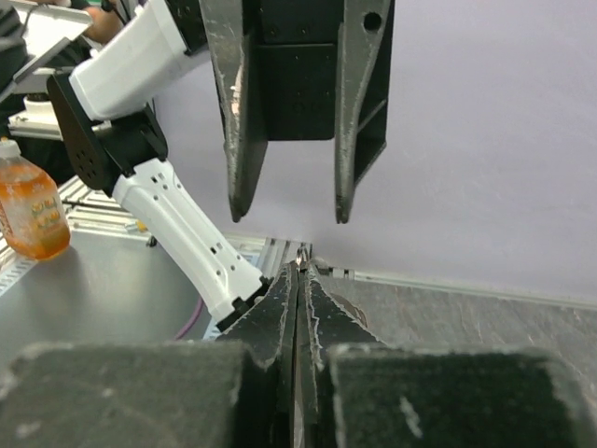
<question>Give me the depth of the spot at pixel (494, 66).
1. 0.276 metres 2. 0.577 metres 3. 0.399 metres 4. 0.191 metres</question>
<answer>2</answer>
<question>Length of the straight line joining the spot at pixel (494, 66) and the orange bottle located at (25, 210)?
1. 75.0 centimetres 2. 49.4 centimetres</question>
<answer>1</answer>
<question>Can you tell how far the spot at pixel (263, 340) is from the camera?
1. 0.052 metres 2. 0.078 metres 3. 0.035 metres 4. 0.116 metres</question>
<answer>2</answer>
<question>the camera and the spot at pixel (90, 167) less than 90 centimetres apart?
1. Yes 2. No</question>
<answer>1</answer>
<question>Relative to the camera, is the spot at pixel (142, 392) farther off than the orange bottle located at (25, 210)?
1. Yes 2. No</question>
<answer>2</answer>
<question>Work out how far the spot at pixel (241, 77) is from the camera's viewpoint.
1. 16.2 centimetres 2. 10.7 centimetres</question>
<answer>1</answer>
